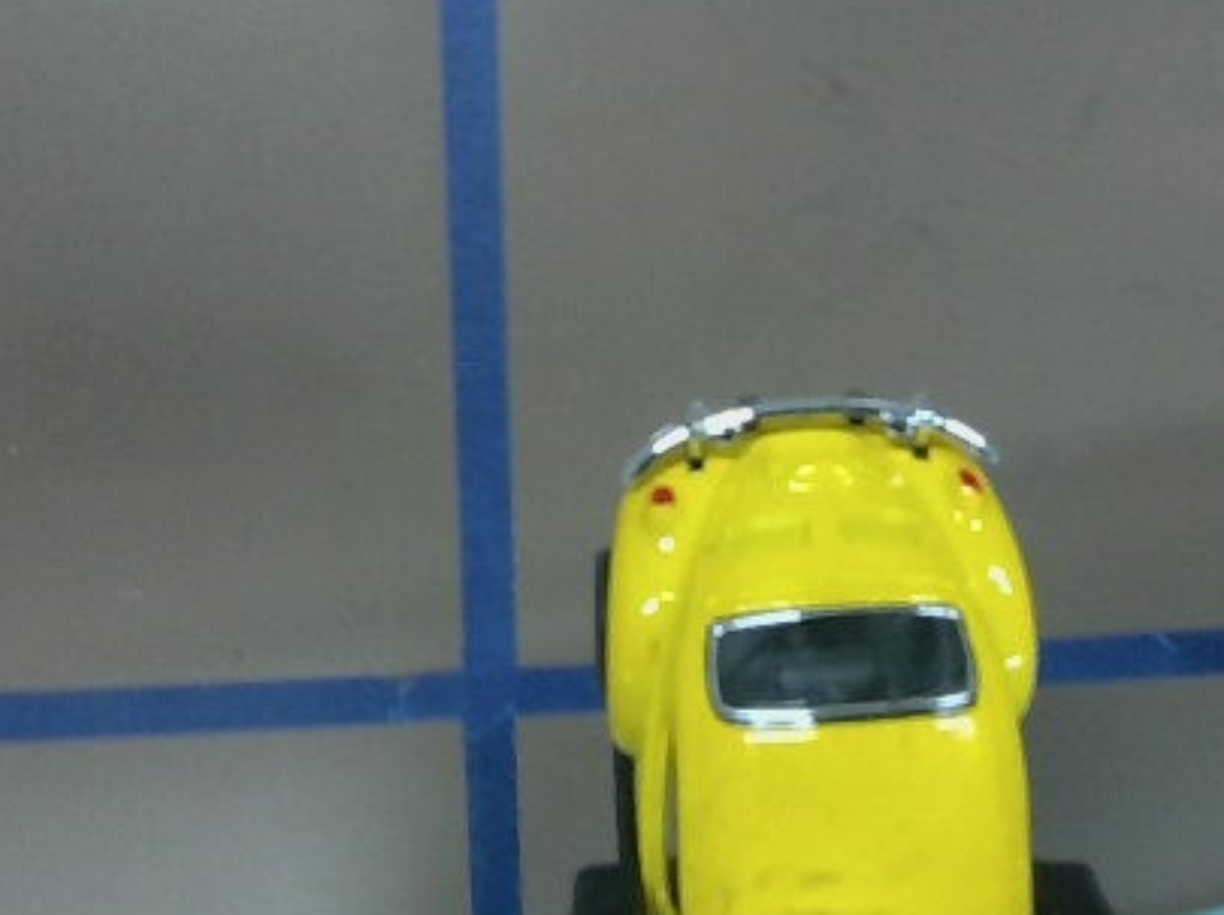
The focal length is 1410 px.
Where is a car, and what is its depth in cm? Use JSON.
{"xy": [820, 644], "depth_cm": 14.6}
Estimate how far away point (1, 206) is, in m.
0.246
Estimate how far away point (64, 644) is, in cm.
26.0
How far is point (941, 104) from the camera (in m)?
0.261
